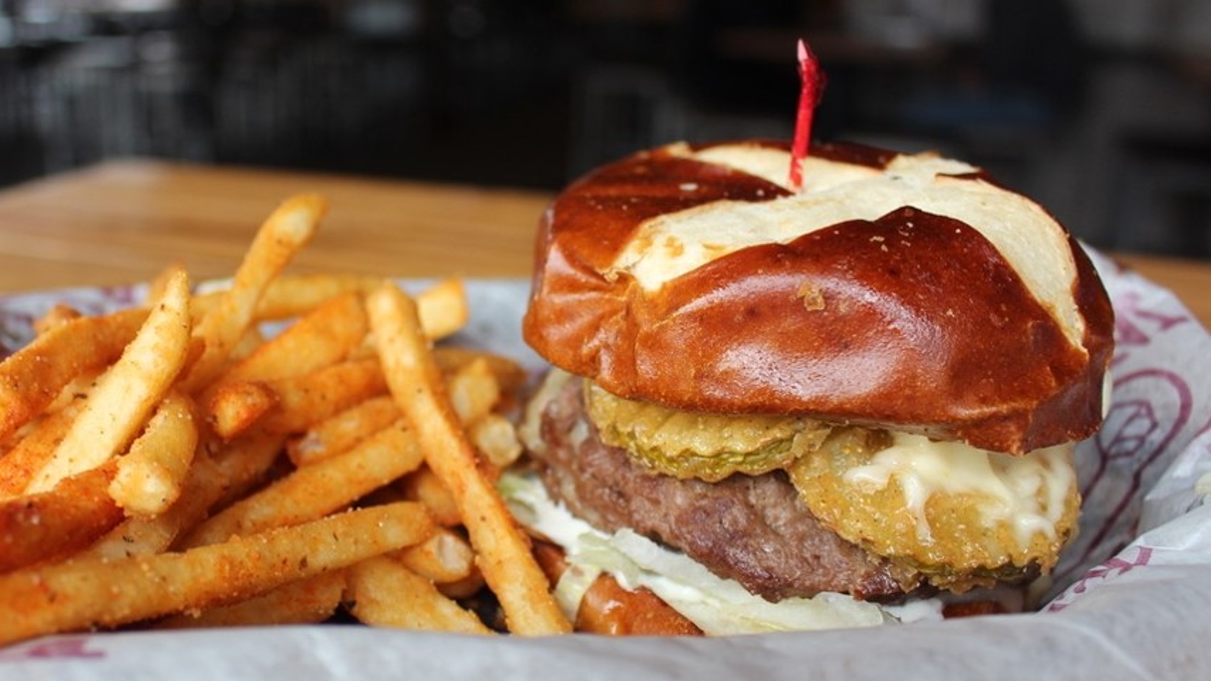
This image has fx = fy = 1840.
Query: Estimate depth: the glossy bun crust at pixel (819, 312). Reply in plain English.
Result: Depth: 0.335m.
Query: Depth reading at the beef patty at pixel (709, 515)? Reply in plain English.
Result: The camera is 0.365m from the beef patty at pixel (709, 515).
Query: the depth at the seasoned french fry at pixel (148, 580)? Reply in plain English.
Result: It's about 0.305m away.
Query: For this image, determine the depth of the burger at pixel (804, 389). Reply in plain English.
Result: 0.335m or so.
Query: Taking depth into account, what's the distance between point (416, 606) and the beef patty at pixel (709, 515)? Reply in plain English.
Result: It's about 0.062m.
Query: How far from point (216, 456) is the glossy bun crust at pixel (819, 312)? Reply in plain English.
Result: Straight line: 0.117m.
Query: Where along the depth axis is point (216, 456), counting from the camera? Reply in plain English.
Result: I'd estimate 0.355m.
